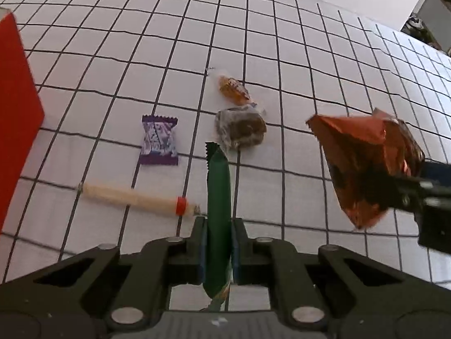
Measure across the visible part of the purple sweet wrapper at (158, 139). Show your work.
Physical size ≈ 2.5 cm
Endpoints: (143, 139), (174, 141)
Size in the image = √((174 - 143)² + (141 - 139)²) = 31 px
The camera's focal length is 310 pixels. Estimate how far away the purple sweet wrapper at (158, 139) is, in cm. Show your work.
Depth = focal length × physical size / size in the image = 310 × 2.5 / 31 = 25.0 cm
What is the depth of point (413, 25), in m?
2.175
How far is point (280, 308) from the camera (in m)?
0.063
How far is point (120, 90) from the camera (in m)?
0.267
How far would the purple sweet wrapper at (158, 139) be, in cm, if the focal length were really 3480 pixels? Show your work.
Depth = focal length × physical size / size in the image = 3480 × 2.5 / 31 = 280.6 cm
